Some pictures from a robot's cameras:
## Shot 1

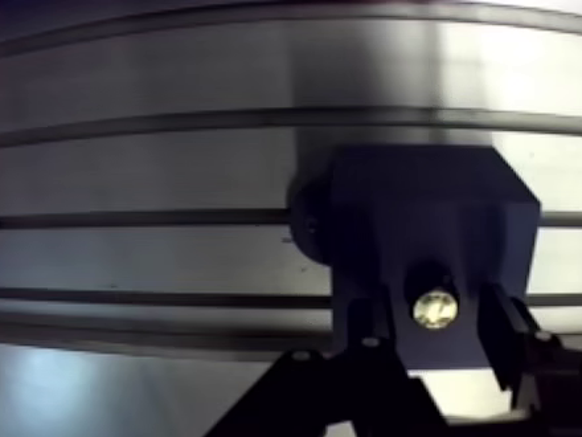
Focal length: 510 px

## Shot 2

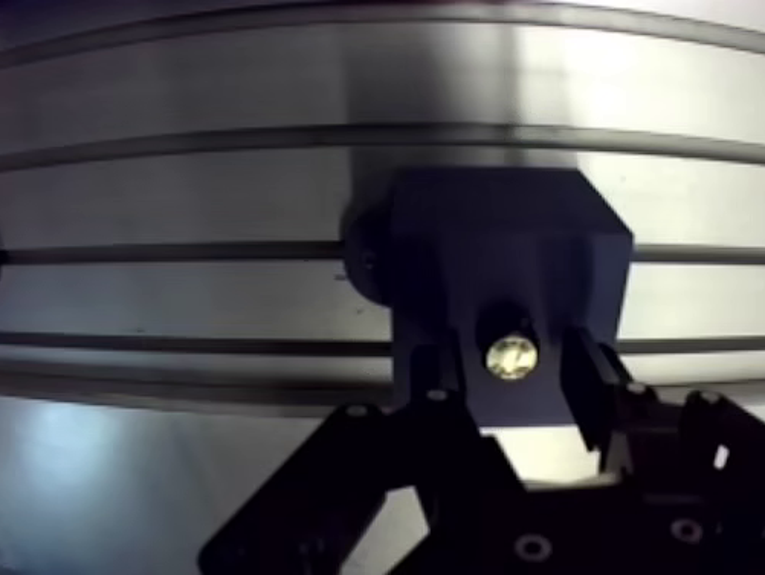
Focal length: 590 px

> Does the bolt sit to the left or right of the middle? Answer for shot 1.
right
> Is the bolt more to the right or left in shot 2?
right
